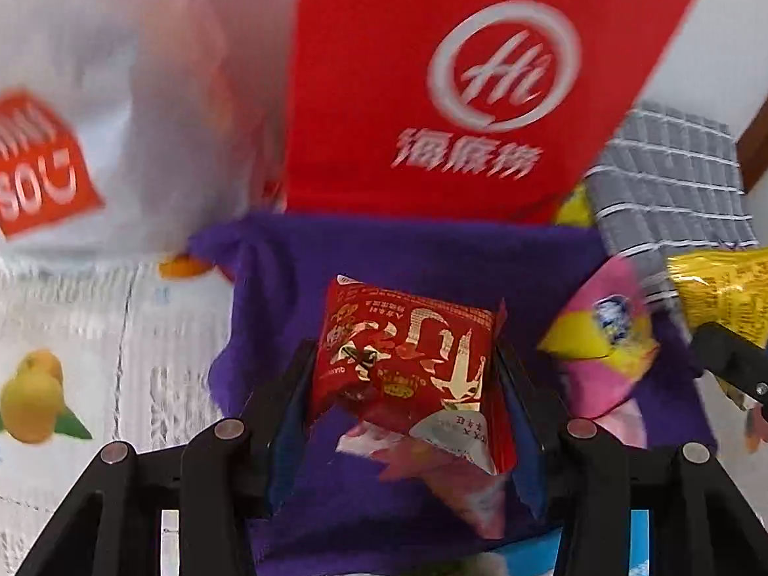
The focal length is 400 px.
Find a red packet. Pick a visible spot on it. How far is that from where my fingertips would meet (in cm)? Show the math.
Where the fingertips would meet: pixel (403, 353), depth ≈ 13.1 cm
Red packet: pixel (409, 362), depth ≈ 9.3 cm
Ahead = object depth - fingertip depth = 9.3 - 13.1 = -3.8 cm
Right of the fingertips ≈ 0.1 cm
Down from the fingertips ≈ -0.8 cm
Total distance = √(ahead² + right² + down²) = √((-3.8)² + 0.1² + (-0.8)²) = 3.9 cm
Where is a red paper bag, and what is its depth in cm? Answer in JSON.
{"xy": [485, 13], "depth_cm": 16.9}
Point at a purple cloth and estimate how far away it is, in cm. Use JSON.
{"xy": [343, 520], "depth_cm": 17.6}
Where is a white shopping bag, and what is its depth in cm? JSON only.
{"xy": [113, 72], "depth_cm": 12.2}
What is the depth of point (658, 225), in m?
0.32
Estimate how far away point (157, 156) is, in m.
0.17
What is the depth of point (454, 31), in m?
0.18
